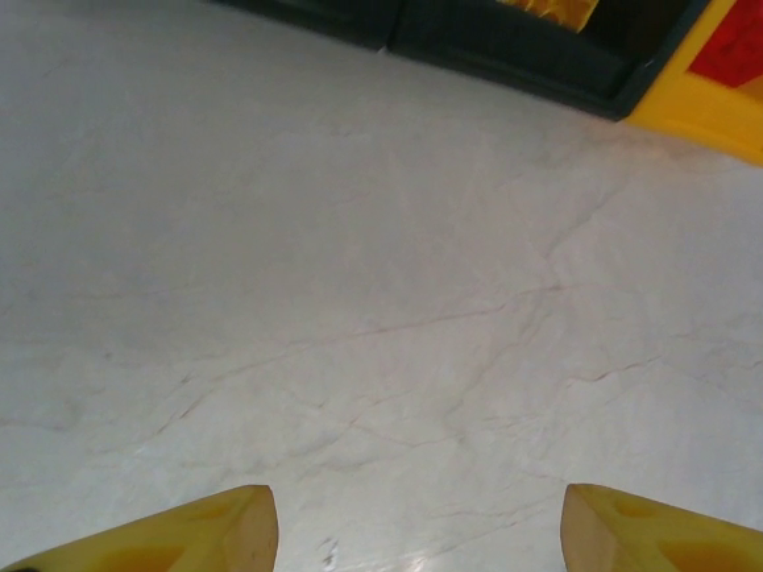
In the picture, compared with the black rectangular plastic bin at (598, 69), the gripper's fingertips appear lower.
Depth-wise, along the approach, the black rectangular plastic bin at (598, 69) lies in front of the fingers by 17.1cm.
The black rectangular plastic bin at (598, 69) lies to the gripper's right.
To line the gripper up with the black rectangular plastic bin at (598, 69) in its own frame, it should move 7.7cm right and 7.2cm up.
